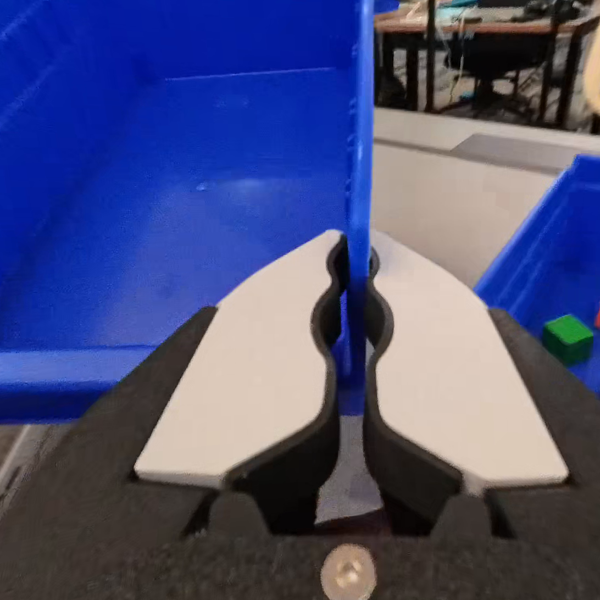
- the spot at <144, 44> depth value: 33 centimeters
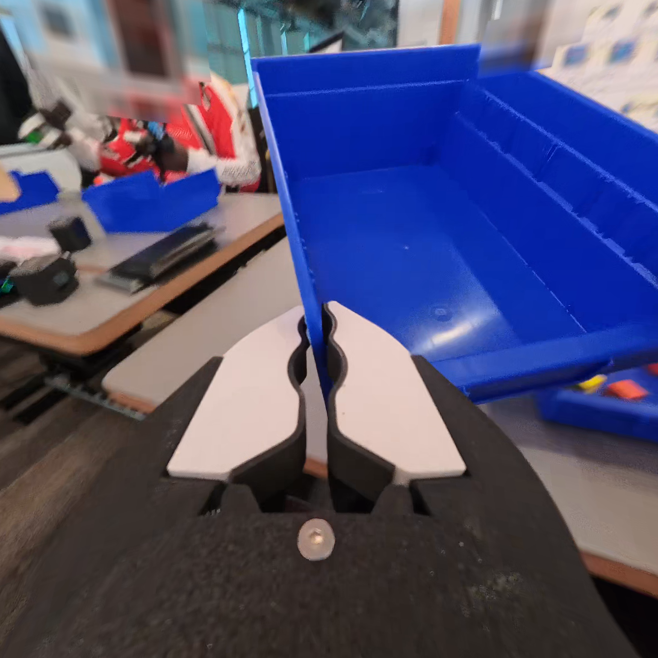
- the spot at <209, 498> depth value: 6 centimeters
